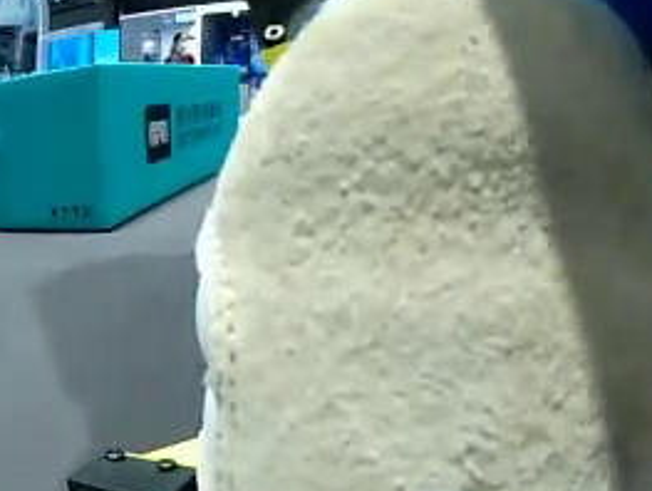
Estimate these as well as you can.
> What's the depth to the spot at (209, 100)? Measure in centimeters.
62.6 centimeters or so.
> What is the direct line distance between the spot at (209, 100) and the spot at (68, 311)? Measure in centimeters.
Around 40.7 centimeters.
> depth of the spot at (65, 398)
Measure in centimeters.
Roughly 19.6 centimeters from the viewpoint.
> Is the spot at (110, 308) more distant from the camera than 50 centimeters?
no
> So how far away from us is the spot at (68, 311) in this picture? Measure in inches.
It's 10.9 inches away.
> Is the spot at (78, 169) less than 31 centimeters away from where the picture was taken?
no
